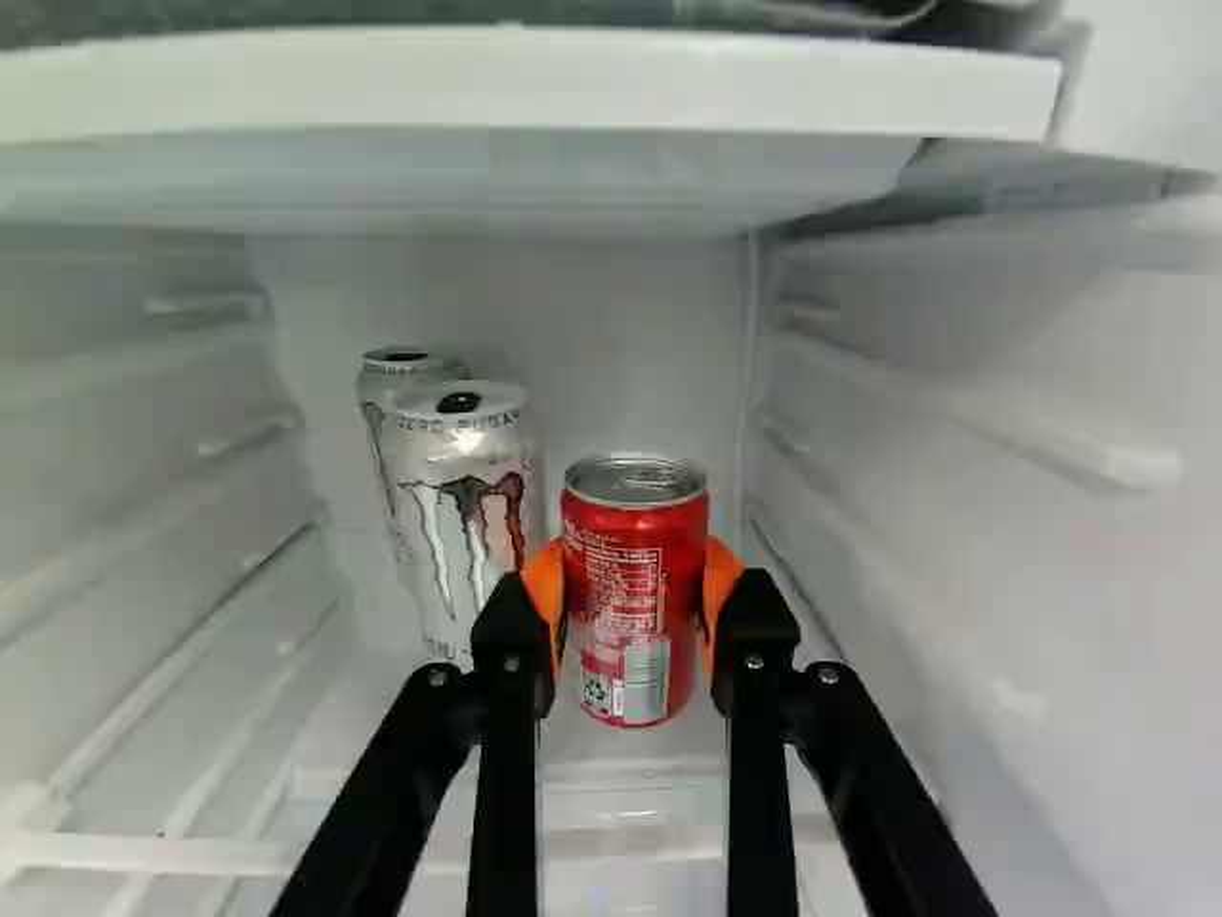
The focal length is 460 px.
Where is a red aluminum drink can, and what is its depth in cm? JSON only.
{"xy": [634, 511], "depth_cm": 16.0}
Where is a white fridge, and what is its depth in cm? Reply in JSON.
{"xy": [892, 281], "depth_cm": 21.3}
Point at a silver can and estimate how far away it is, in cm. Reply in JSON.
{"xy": [461, 447], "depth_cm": 17.1}
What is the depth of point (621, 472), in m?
0.187
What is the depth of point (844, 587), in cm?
26.0
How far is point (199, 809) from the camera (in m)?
0.270
